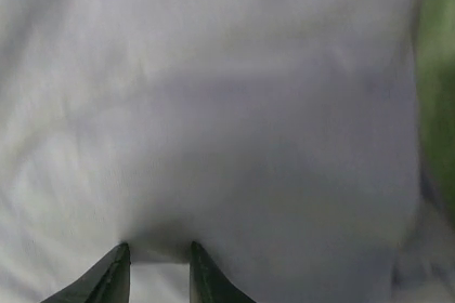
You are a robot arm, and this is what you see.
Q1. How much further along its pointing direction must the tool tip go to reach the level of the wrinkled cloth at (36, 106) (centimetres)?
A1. 3.2

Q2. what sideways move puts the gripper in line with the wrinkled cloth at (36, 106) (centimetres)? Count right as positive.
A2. -4.0

